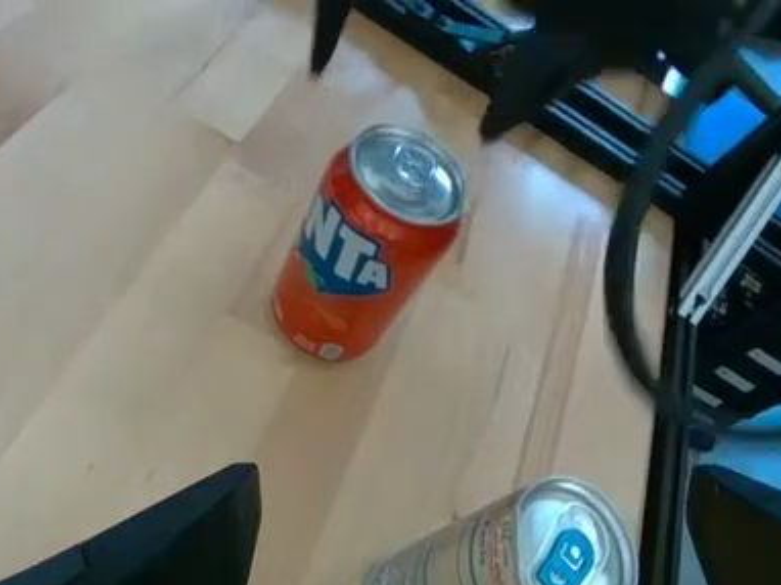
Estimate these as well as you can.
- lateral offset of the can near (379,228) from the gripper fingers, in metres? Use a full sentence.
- Taken left-right from the claw, the can near (379,228) is located 0.024 metres left.
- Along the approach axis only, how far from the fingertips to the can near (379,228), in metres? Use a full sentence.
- The axial distance from the jaws to the can near (379,228) is 0.181 metres.
